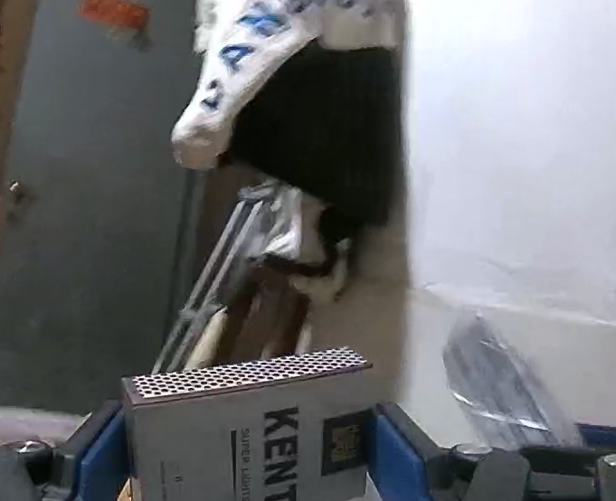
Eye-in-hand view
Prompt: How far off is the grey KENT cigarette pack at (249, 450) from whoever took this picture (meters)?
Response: 0.14

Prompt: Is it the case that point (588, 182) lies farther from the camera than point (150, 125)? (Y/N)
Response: N

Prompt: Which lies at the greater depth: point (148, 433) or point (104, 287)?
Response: point (104, 287)

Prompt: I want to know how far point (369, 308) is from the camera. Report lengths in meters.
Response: 1.44

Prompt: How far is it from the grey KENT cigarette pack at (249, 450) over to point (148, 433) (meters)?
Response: 0.02

